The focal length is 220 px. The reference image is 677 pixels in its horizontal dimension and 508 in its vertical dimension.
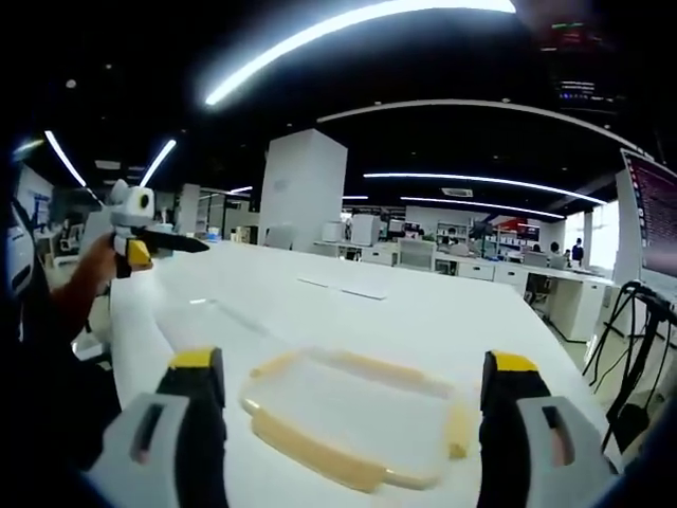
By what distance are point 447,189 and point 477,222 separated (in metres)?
1.130

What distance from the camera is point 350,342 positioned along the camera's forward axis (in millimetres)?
318

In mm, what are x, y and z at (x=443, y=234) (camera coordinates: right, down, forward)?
(2385, -580, 5316)

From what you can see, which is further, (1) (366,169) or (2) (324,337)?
(1) (366,169)

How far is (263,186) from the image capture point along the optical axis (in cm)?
359.2

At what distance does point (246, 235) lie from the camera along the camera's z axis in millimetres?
3944

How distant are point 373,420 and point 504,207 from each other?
613.0 cm

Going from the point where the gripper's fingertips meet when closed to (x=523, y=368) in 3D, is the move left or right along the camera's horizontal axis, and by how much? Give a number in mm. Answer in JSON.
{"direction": "right", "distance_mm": 68}

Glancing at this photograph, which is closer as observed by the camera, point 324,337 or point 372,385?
point 372,385

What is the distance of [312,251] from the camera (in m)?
3.420

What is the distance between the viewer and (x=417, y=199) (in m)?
5.323

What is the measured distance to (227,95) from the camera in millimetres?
2112

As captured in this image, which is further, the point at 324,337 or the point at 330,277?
the point at 330,277

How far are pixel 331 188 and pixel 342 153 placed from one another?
0.767m

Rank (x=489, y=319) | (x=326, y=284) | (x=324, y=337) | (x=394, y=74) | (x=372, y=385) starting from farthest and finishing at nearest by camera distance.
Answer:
(x=394, y=74), (x=326, y=284), (x=489, y=319), (x=324, y=337), (x=372, y=385)

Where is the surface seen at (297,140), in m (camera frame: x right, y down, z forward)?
(-0.856, -1.916, 3.227)

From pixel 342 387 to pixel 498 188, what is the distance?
5864 millimetres

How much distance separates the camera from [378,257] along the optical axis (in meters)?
2.585

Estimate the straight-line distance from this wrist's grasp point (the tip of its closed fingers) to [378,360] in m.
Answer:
0.151

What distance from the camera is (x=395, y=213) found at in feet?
17.191

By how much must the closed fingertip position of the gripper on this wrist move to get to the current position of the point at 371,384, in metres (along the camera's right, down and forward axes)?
(0.013, 0.085, 0.089)

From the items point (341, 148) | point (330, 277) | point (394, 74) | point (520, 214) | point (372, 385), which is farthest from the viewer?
point (520, 214)

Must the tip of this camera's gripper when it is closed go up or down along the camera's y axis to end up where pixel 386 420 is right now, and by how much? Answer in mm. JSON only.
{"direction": "down", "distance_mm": 93}

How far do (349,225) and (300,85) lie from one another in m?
2.048

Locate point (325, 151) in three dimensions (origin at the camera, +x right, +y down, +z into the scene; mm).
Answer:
(-414, -1763, 3427)

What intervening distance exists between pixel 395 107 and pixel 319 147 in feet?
4.673

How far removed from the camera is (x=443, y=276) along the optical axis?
3.181ft
